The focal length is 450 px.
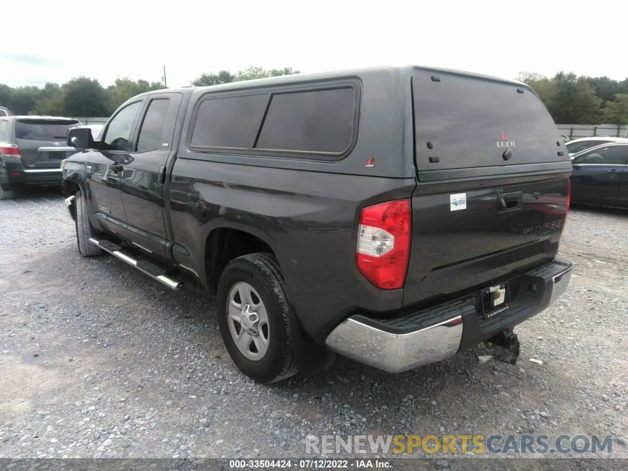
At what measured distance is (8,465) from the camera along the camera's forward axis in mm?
2297

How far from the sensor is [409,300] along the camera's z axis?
2.29m

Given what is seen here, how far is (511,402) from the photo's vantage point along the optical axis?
286cm

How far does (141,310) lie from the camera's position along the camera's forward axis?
4.23m

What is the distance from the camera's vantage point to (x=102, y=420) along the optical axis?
2.65 m

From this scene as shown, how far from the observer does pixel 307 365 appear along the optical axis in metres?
2.73

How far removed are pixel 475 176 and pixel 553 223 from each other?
967mm

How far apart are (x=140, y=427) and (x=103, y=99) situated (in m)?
63.7

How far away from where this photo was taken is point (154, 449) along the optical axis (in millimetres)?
2422

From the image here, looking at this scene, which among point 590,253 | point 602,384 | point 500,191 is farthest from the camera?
point 590,253

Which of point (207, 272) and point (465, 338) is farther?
point (207, 272)

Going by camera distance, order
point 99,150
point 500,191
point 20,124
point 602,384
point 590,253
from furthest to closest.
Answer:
point 20,124, point 590,253, point 99,150, point 602,384, point 500,191

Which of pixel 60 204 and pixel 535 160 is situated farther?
pixel 60 204

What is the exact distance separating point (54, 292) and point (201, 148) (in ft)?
8.35

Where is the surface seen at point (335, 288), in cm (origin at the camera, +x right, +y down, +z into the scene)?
(11, 28, 234)

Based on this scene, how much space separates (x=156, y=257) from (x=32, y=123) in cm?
766

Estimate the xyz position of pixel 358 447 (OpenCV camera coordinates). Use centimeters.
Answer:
(24, 116, 246)

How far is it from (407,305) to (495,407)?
1.09 metres

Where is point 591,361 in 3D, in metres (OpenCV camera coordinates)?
(2.05, 0.93, 3.33)

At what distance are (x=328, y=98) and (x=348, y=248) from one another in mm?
892

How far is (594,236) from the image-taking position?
7055 mm

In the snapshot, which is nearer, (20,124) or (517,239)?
(517,239)

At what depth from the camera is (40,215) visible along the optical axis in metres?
8.44
